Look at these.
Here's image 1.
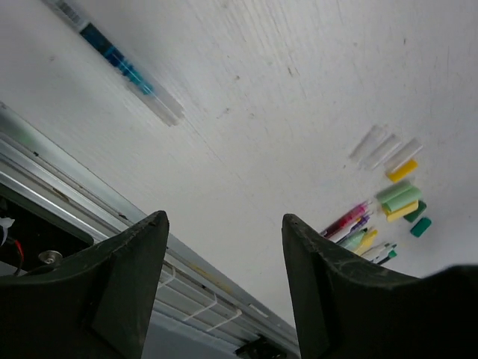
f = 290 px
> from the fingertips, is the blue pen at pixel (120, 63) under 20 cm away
yep
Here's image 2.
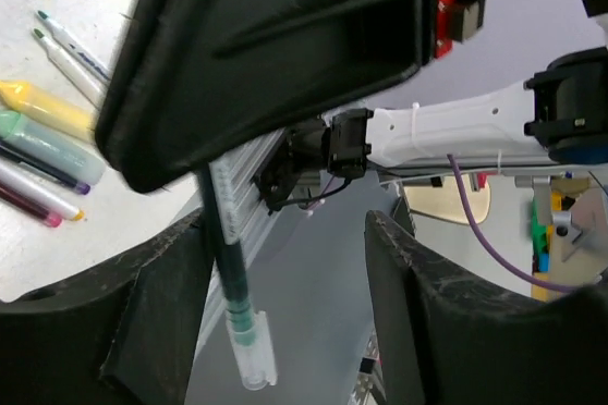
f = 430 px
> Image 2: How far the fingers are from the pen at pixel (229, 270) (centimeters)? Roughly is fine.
3 cm
